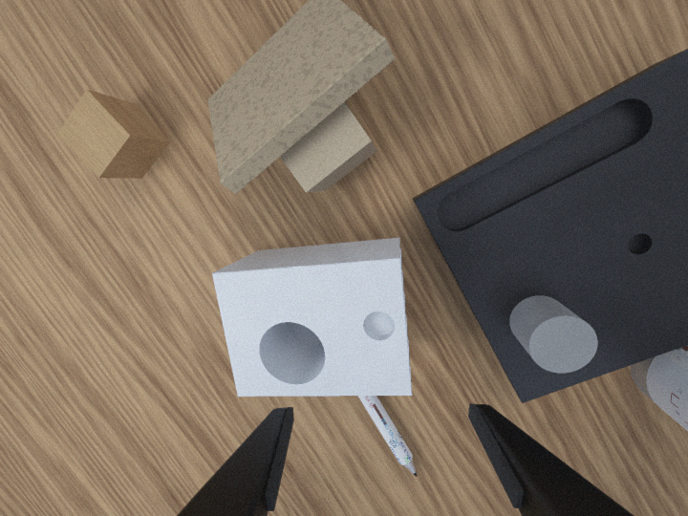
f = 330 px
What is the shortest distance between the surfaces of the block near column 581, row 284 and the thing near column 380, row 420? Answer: 9 centimeters
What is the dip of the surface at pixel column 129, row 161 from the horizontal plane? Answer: 90 degrees
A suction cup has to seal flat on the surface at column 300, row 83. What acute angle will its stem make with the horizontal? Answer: 47 degrees
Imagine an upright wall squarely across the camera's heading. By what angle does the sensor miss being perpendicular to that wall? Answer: 16 degrees
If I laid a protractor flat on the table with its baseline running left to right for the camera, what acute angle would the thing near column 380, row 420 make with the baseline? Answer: 59 degrees
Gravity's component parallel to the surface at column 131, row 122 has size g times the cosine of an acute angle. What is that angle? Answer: 0 degrees
